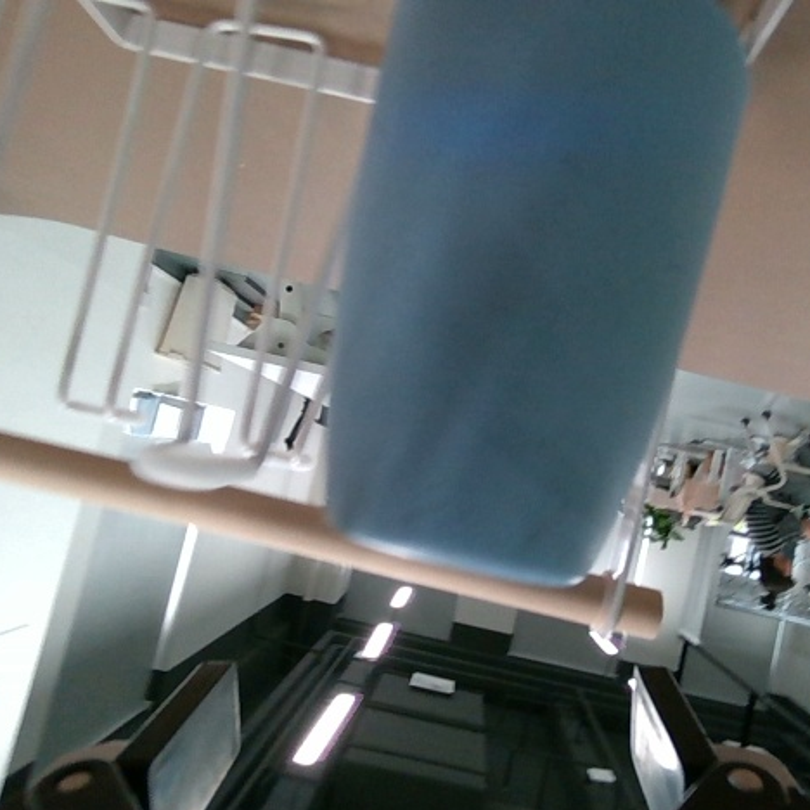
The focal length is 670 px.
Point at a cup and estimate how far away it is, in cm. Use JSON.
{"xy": [530, 295], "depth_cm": 12.7}
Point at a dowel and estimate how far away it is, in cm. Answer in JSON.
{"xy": [113, 478], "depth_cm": 17.7}
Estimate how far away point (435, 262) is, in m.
0.127
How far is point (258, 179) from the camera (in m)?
0.388
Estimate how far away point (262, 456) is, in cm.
15.2
